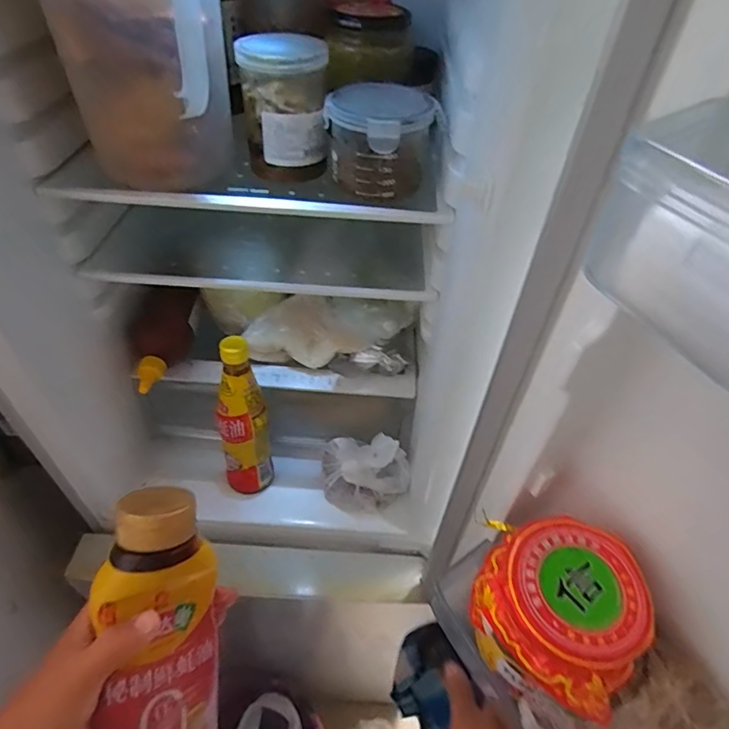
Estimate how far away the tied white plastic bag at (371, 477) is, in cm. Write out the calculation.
Edge pixels: (321, 473), (410, 473)
Real size: about 12.5 cm
Apparent size = 410 - 321 = 89 px
Focal length: about 490 px
Distance from the camera = focal length * real size / apparent size = 490 * 12.5 / 89 = 68.8 cm
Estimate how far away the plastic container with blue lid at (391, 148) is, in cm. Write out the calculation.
Edge pixels: (325, 123), (444, 123)
Real size: about 11.8 cm
Apparent size = 444 - 325 = 119 px
Distance from the camera = focal length * real size / apparent size = 490 * 11.8 / 119 = 48.6 cm
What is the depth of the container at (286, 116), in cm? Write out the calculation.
Edge pixels: (280, 33), (280, 181)
Real size: about 14.8 cm
Apparent size = 181 - 33 = 148 px
Distance from the camera = focal length * real size / apparent size = 490 * 14.8 / 148 = 49.0 cm
